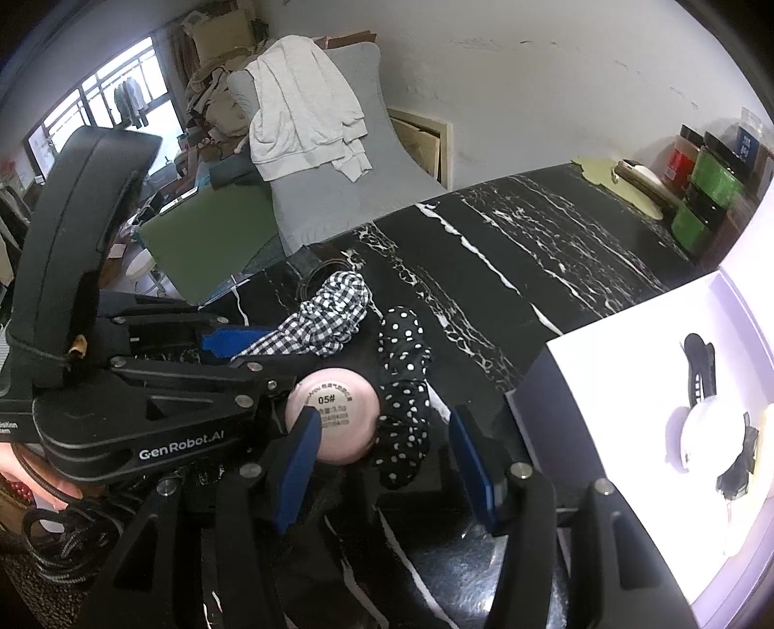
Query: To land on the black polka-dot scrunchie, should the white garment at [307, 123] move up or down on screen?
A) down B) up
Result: A
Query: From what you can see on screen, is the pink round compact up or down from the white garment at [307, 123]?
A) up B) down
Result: B
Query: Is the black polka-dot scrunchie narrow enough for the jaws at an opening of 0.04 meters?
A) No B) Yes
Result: B
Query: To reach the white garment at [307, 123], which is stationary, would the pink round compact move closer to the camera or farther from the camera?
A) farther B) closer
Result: A
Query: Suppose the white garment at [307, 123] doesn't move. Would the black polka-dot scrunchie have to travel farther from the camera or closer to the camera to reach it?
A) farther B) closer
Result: A
